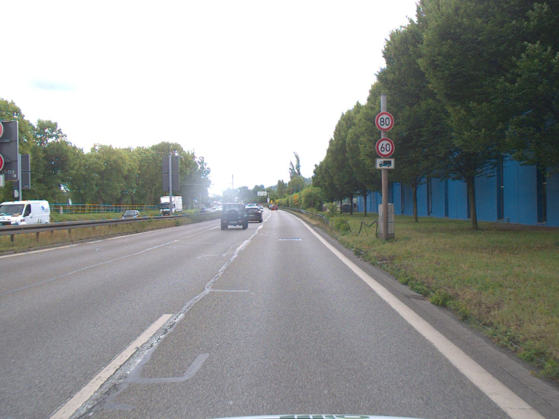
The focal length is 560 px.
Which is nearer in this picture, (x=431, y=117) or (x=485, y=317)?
(x=485, y=317)

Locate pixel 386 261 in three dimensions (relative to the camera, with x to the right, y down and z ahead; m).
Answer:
(2.95, 1.38, 15.53)

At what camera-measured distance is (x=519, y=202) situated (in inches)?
1425

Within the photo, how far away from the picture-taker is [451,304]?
8987 mm

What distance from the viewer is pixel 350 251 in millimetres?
19926

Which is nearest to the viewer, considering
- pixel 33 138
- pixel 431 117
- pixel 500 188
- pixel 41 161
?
pixel 431 117

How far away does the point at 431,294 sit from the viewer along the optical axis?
33.7 ft

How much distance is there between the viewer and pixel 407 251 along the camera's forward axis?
57.2ft

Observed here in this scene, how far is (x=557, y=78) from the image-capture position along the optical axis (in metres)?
16.6

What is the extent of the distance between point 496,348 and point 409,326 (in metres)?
1.34

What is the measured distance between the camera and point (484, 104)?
52.1 ft

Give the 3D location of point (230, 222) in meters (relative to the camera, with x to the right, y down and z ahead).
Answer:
(-3.13, 0.77, 36.28)

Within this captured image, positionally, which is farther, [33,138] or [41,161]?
[41,161]

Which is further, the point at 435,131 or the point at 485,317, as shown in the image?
the point at 435,131

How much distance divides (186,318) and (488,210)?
37.9 meters

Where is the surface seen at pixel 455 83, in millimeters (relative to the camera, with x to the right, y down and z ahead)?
(5036, -3437, 16002)

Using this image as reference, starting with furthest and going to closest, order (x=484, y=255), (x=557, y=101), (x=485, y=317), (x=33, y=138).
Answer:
1. (x=33, y=138)
2. (x=557, y=101)
3. (x=484, y=255)
4. (x=485, y=317)

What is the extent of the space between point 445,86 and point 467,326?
10.1 meters

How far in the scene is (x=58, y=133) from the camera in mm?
71001

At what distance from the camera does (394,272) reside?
44.0 ft

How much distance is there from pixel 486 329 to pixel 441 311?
123 centimetres

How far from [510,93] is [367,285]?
7429mm

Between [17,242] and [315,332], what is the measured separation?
15.6m
